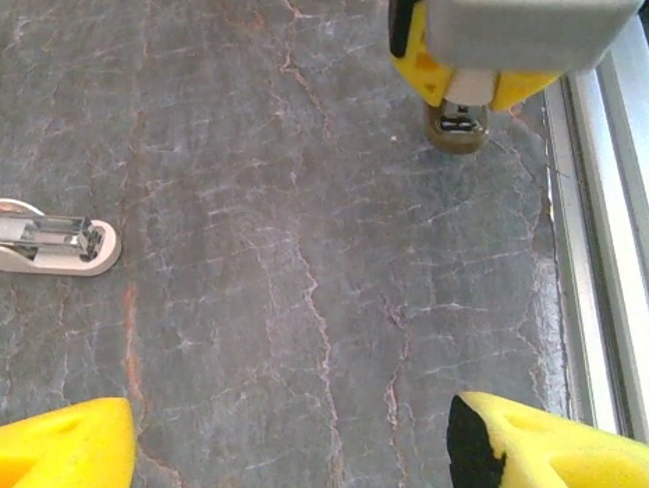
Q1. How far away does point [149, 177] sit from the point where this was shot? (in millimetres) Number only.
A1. 283

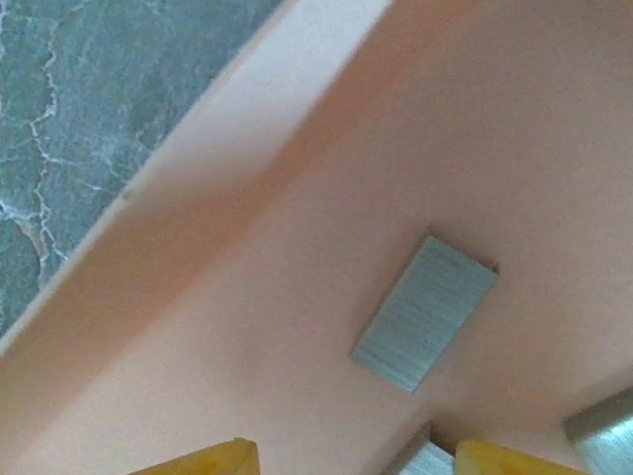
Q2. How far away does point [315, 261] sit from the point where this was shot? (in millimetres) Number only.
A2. 93

